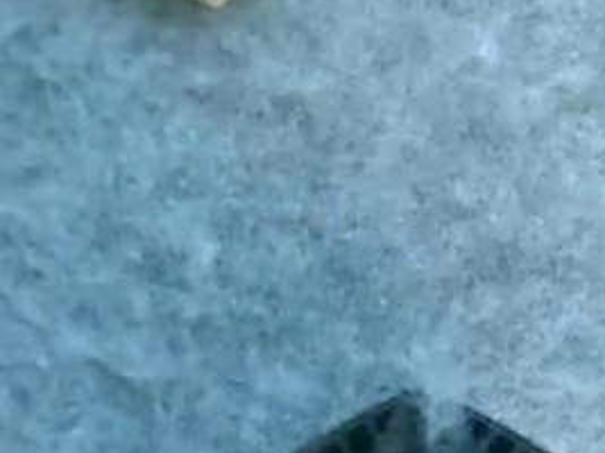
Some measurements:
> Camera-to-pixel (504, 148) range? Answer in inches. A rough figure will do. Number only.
5
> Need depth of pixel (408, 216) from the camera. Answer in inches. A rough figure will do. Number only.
5
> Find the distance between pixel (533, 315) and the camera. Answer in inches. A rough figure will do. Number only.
5
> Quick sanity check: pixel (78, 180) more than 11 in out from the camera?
no
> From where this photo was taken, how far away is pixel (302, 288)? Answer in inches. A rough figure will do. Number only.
5
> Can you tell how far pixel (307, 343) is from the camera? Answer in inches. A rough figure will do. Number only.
5
